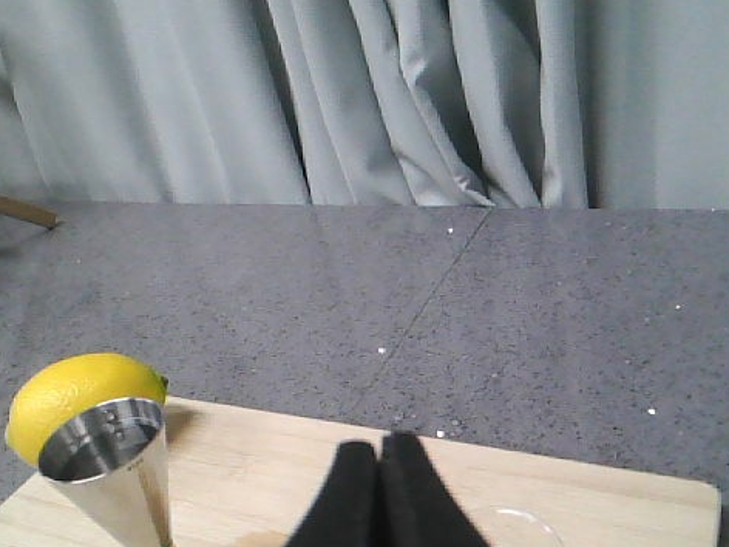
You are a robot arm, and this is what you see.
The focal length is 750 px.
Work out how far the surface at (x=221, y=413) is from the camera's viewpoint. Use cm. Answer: 47.6 cm
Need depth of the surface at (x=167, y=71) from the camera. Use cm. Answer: 79.3 cm
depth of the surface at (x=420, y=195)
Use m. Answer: 0.737 m
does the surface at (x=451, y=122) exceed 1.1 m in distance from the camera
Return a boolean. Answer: false
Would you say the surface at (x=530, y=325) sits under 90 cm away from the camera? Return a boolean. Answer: true
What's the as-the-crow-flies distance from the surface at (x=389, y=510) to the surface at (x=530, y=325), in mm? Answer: 446 mm
